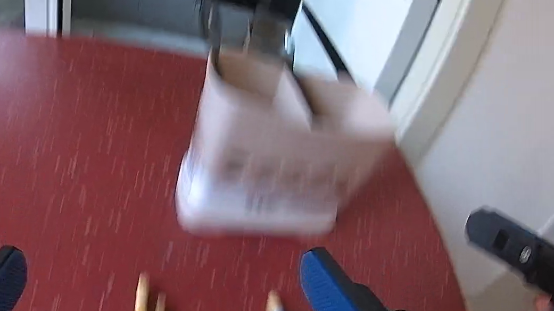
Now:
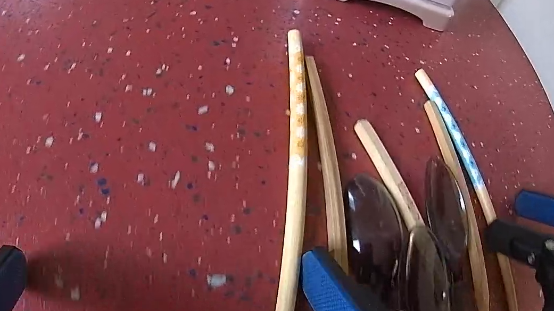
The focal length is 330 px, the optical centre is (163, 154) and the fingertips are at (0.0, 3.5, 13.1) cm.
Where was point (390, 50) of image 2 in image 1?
[249, 275]
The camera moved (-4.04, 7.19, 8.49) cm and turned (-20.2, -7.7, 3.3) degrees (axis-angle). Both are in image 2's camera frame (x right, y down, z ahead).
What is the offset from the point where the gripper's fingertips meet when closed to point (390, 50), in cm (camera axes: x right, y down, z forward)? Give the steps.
In image 1: (249, 275)
Lens distortion: too large to triangulate
Depth ≈ 16.7 cm
Right of the camera ≈ 14.5 cm
Down from the camera ≈ -6.7 cm
Offset = (right, down, depth) − fingertips = (14.5, -6.7, 16.7) − (0.0, 3.5, 13.1) = (14.5, -10.2, 3.6) cm
Is that point where the fingertips would close? no
